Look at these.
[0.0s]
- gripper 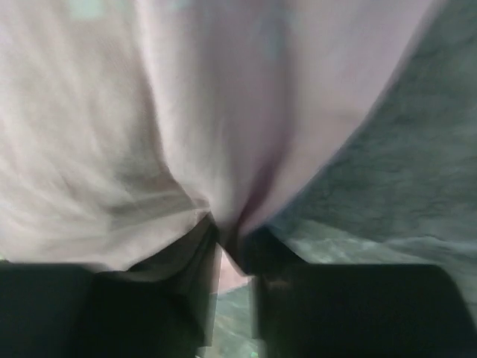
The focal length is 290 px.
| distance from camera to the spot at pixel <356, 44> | 9.3 centimetres |
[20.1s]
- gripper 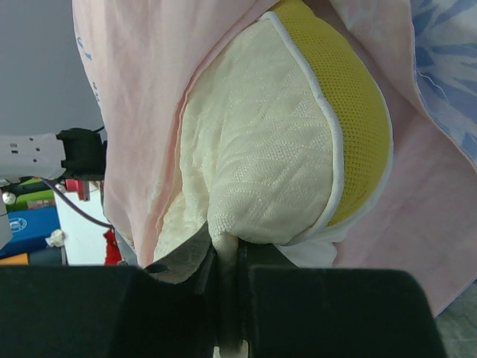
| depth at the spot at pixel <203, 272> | 7.0 centimetres |
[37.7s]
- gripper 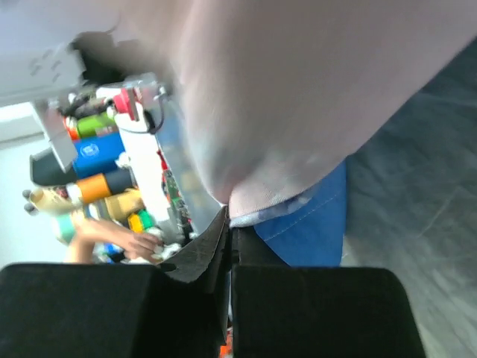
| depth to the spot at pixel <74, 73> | 48.0 centimetres |
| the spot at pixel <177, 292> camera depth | 4.4 centimetres |
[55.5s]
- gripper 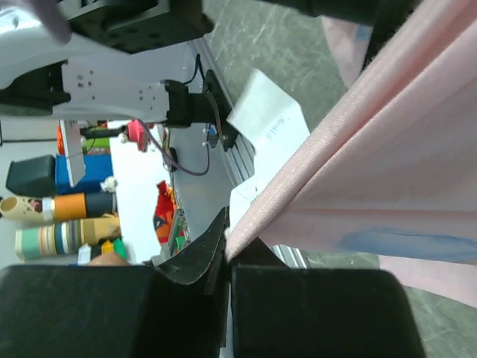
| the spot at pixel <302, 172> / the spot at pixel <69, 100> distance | 37.4 centimetres |
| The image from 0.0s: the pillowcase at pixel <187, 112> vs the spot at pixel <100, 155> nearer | The pillowcase at pixel <187, 112> |
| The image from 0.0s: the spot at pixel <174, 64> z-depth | 12.7 centimetres |
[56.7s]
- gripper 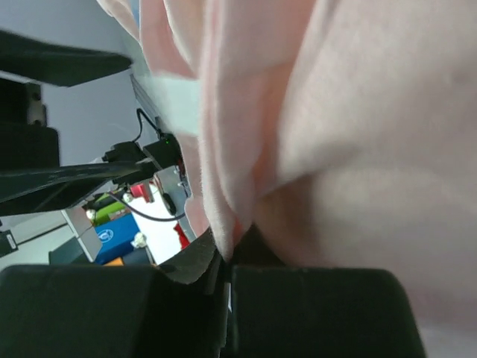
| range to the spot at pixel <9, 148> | 18.5 centimetres |
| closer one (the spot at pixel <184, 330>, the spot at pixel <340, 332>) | The spot at pixel <340, 332> |
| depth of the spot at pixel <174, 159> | 65.8 centimetres |
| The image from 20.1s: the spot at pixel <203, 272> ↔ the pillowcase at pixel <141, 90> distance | 19.4 centimetres |
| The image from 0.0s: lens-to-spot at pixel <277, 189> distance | 14.0 centimetres |
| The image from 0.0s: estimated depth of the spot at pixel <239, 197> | 14.2 centimetres |
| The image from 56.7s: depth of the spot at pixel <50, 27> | 63.4 centimetres |
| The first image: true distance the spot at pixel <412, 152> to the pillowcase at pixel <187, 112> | 9.5 centimetres |
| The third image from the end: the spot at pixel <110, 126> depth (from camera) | 305.1 centimetres |
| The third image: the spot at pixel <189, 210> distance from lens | 88.0 centimetres |
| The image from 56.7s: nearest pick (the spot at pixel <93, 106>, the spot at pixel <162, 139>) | The spot at pixel <162, 139> |
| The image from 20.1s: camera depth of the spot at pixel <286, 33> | 11.8 centimetres |
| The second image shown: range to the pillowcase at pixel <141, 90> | 22.7 centimetres |
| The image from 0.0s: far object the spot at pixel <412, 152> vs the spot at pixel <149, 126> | The spot at pixel <149, 126> |
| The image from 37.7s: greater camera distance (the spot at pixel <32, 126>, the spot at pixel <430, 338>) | The spot at pixel <32, 126> |
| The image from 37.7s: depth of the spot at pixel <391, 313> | 3.0 centimetres |
